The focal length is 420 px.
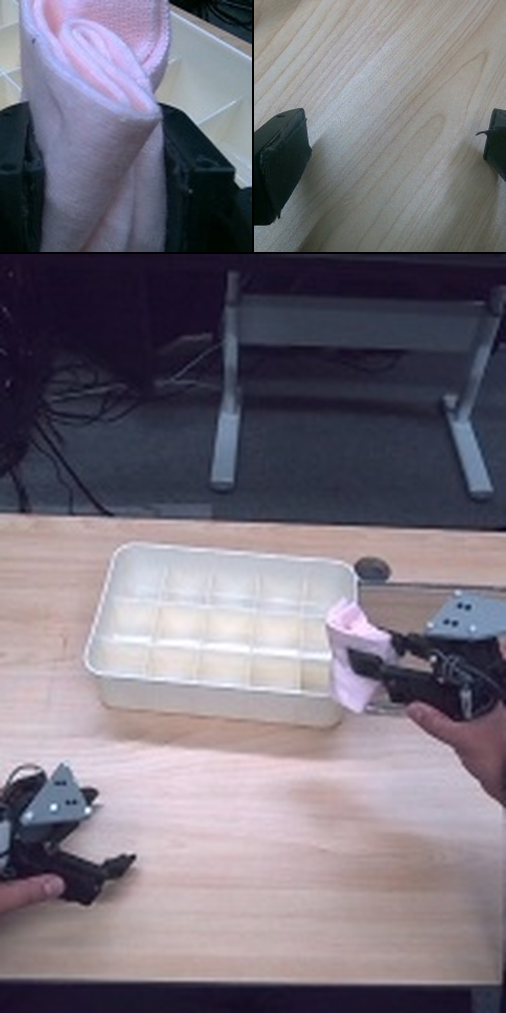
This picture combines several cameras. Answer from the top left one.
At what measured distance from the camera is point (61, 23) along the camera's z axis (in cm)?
8.2

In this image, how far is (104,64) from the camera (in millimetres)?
77

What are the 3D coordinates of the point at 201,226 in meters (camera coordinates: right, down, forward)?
(0.013, 0.017, 0.077)

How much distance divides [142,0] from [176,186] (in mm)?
40

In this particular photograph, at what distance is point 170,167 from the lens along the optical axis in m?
0.083

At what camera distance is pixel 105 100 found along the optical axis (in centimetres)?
7.0

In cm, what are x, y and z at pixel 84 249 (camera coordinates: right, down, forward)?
(-0.8, 2.4, 8.1)

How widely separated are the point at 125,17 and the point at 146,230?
4.4 cm

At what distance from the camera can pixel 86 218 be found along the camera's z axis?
77mm

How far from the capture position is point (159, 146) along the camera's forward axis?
8.6 cm

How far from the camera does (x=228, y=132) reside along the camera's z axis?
324 mm

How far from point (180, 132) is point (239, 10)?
1943mm

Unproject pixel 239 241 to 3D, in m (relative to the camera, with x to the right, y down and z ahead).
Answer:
(0.017, 0.018, 0.068)

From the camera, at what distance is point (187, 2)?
1.761 meters

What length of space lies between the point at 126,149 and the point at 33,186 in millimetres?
18

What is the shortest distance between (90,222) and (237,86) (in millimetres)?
250

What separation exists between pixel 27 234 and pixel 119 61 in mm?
36

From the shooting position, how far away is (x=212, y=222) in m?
0.077
